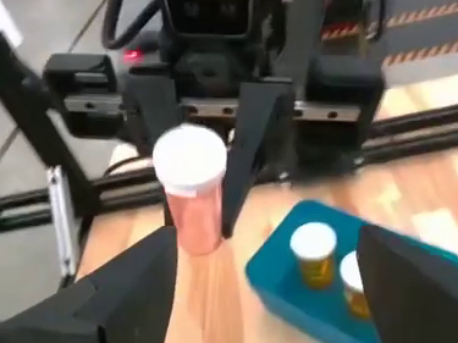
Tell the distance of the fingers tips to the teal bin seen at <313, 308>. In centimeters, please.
About 34.6 cm.
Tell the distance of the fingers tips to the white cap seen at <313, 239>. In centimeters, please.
About 33.2 cm.
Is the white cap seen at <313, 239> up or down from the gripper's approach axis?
Down.
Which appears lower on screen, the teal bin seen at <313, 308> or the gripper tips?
The teal bin seen at <313, 308>.
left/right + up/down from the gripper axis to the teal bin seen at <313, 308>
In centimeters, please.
7.6 cm to the right, 22.7 cm down.
